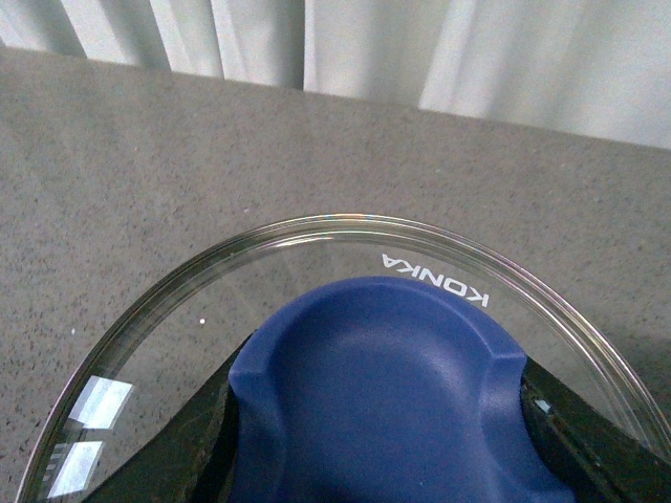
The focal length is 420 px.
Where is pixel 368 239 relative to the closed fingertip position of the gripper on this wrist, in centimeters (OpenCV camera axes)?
(0.3, -2.8, 5.0)

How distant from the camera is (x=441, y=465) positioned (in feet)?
0.25

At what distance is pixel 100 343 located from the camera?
0.409 ft

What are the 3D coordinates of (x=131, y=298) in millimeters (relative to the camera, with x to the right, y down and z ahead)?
(-135, 27, 276)

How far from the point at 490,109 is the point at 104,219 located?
14.49 inches

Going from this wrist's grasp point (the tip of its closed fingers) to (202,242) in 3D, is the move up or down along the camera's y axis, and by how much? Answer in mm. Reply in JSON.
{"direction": "up", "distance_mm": 33}

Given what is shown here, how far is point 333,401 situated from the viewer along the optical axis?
0.266 ft

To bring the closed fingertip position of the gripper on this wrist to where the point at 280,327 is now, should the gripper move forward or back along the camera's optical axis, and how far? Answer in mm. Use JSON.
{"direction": "back", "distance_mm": 20}

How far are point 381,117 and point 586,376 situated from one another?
350 mm

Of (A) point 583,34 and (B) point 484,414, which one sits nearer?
(B) point 484,414

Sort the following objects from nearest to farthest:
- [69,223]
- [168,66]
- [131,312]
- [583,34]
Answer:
[131,312]
[69,223]
[583,34]
[168,66]

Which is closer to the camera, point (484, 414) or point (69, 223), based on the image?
point (484, 414)

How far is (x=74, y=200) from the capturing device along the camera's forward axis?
1.134 feet

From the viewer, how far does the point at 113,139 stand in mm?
409

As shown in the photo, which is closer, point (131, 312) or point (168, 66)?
point (131, 312)

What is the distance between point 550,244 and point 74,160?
41.5 cm

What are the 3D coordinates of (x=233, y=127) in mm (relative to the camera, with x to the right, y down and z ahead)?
(-102, -130, 417)

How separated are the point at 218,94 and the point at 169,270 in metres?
0.25

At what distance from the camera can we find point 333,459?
0.249 ft

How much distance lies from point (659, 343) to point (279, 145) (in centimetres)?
32.8

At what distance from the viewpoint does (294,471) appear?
0.239ft

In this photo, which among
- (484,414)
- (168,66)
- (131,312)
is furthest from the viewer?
(168,66)

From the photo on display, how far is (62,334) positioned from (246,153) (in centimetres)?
21.3

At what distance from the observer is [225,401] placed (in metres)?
0.07

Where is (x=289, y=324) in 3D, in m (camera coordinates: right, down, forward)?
(-0.009, 0.013, 0.082)

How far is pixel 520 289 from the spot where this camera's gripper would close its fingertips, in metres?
0.07

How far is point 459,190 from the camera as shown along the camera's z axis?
1.134 ft
